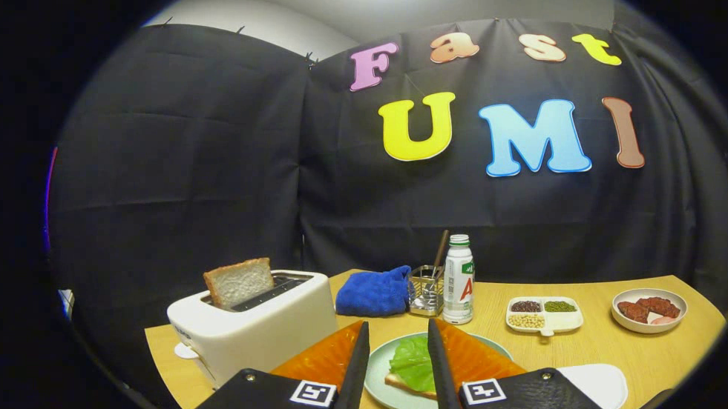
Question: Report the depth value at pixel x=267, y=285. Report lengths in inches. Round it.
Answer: 12 inches.

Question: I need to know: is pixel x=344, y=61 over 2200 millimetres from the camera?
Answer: No.

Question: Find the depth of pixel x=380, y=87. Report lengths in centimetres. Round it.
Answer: 96 centimetres.

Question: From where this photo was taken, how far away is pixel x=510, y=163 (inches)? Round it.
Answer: 26 inches.

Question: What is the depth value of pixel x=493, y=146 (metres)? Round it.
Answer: 0.69 metres.

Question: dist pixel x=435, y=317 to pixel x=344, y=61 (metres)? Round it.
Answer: 1.35 metres.

